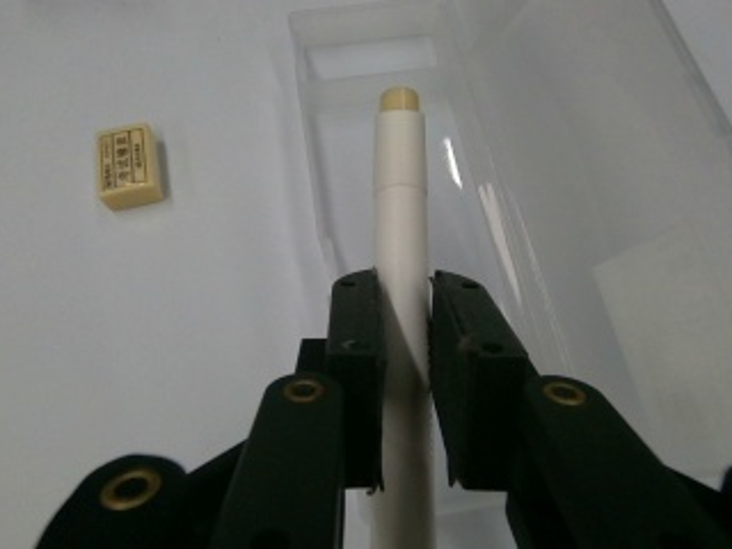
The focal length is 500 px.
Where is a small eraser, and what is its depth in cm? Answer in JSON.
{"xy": [133, 168], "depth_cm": 20.1}
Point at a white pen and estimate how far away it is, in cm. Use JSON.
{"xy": [401, 216], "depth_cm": 9.1}
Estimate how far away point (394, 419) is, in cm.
8.5
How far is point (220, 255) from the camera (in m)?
0.199
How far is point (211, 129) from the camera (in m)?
0.224
